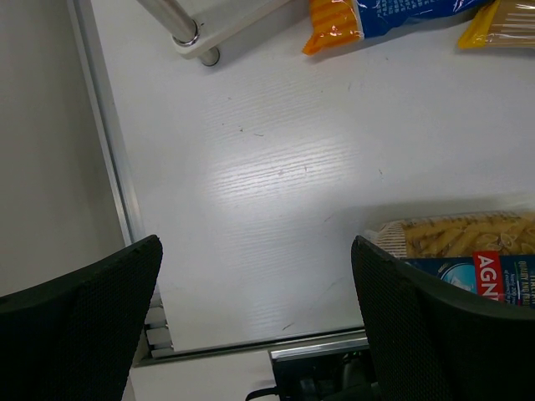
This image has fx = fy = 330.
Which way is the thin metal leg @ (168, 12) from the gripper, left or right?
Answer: left
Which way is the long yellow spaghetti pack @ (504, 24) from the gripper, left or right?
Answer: right
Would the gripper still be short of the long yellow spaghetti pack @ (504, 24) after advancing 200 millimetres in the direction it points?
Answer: yes
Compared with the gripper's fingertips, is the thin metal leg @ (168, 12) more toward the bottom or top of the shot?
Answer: top
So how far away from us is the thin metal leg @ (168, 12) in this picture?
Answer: approximately 281 millimetres
